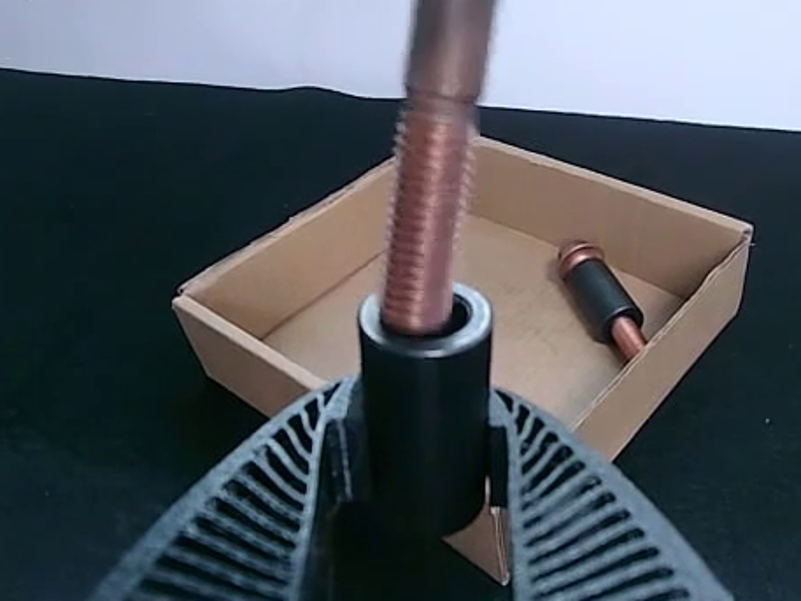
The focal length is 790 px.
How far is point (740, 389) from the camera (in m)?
0.32
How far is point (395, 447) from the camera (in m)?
0.12
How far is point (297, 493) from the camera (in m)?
0.10
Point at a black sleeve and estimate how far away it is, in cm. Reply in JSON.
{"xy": [421, 358], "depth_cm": 10.5}
